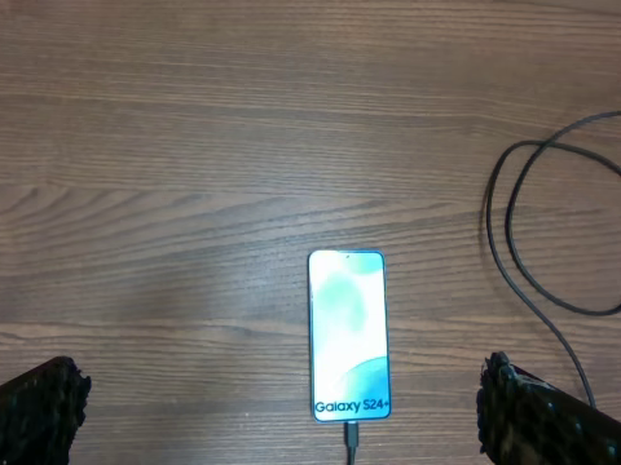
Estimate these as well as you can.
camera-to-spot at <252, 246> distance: 40.4cm
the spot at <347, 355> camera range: 39.8cm
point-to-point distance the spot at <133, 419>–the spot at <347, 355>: 19.8cm
